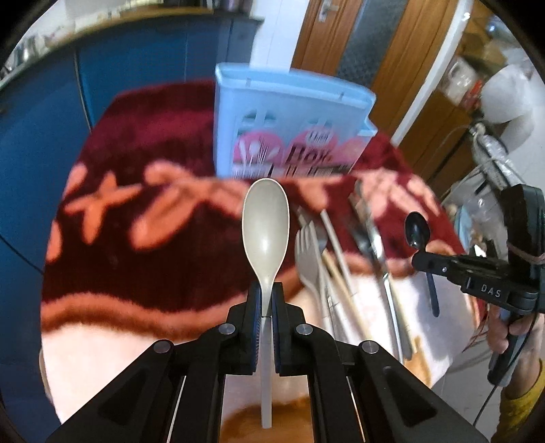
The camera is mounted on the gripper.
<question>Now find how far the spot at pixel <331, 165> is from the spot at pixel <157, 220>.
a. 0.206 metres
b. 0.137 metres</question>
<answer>a</answer>
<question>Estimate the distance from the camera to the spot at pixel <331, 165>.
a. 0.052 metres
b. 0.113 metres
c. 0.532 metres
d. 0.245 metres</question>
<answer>d</answer>
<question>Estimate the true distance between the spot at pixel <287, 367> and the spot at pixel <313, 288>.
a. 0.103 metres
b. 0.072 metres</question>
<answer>a</answer>
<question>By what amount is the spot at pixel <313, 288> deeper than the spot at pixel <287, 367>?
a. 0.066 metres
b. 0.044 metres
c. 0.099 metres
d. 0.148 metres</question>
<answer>c</answer>
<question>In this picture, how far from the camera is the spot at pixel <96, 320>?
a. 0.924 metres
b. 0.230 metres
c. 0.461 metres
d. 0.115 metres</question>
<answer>d</answer>
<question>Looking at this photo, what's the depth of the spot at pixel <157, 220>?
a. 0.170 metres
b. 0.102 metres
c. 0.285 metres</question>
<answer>a</answer>
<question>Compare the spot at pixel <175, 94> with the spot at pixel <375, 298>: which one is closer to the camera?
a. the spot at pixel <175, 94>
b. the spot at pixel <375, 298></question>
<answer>b</answer>
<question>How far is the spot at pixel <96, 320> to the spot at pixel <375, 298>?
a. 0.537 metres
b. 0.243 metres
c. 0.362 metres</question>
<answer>b</answer>
